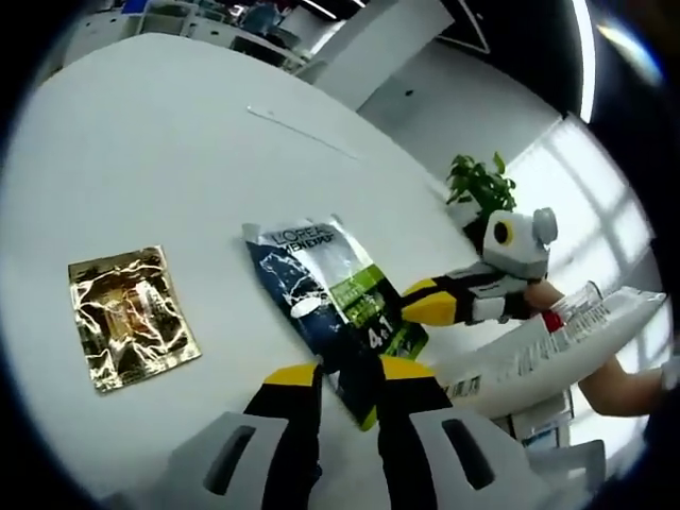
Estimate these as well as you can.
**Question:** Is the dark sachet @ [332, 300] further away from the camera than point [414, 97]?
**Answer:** Nope.

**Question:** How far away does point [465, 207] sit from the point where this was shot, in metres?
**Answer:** 0.813 m.

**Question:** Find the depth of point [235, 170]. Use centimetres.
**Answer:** 17.2 cm.

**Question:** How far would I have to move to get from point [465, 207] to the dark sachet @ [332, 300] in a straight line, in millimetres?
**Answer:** 856 mm.

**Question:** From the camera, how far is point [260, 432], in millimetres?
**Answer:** 49 mm.

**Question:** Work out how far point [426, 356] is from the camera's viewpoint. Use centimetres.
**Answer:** 20.2 cm.

